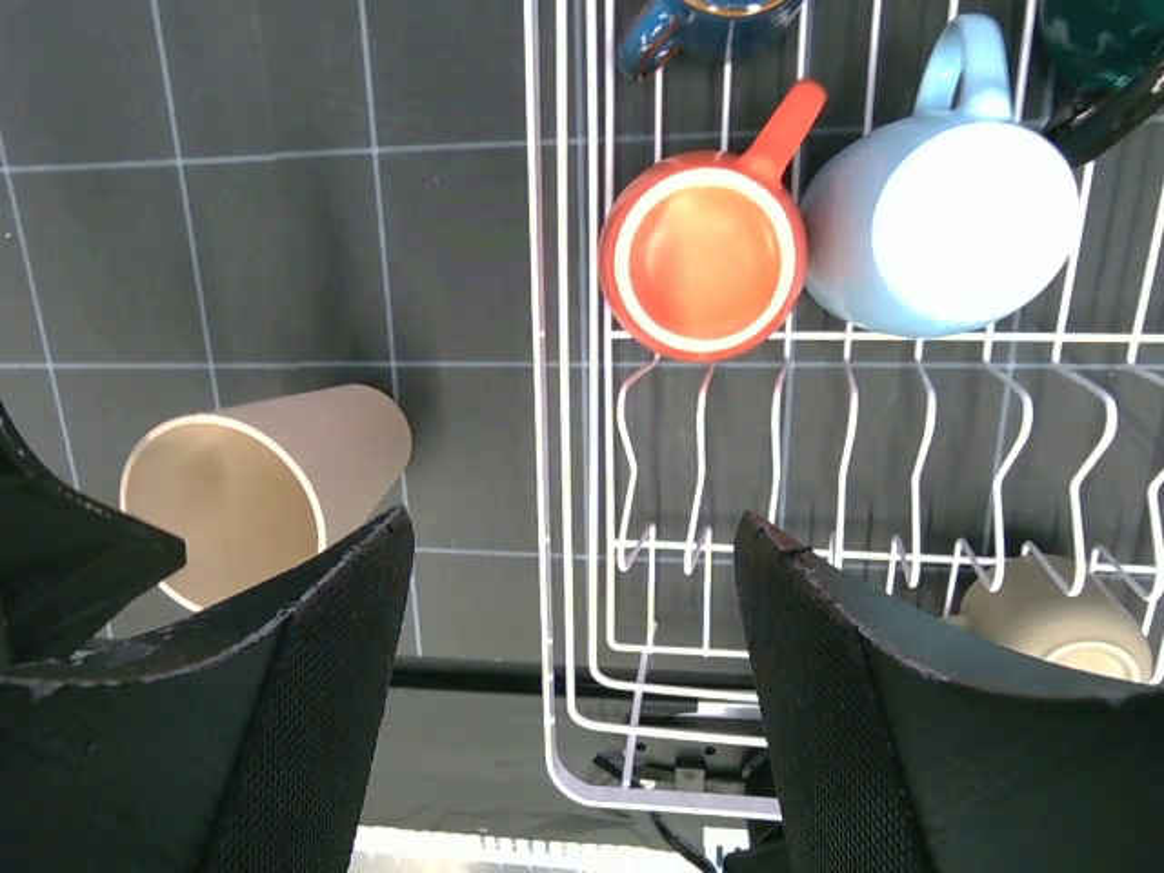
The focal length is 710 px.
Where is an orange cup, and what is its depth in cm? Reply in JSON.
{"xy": [704, 244], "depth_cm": 22.4}
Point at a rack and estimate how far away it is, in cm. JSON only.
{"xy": [624, 550], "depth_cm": 39.3}
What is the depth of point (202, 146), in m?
0.368
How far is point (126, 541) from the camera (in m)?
0.243
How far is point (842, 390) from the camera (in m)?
0.355
